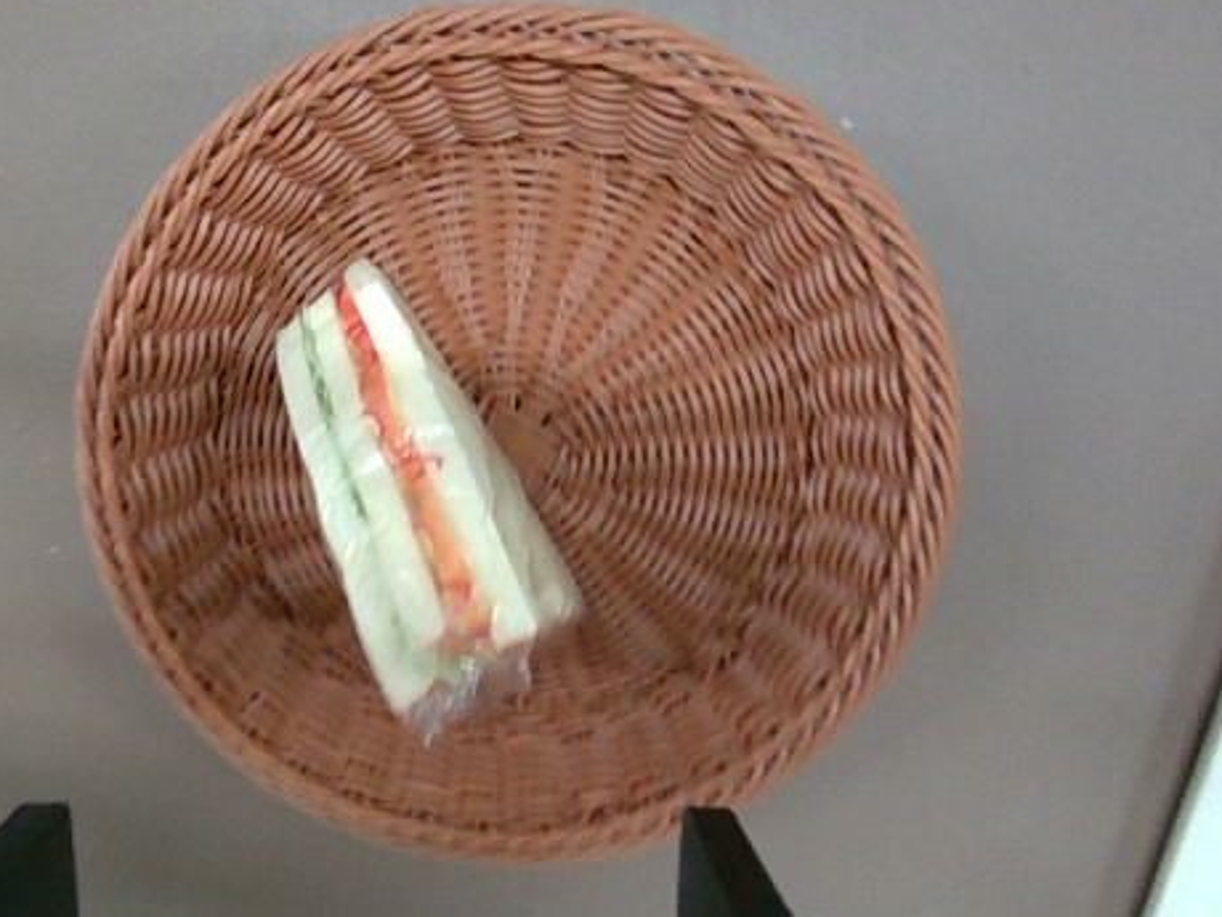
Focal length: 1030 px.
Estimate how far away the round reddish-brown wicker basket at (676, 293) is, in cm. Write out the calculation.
Physical span ~ 28.8 cm
Opposite edges: (81, 433), (957, 433)
Span in the image = 957 - 81 = 876 px
Distance = focal length * physical span / span in the image = 1030 * 28.8 / 876 = 33.9 cm
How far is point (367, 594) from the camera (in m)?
0.296
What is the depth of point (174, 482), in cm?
37.8
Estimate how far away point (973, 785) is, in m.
0.421
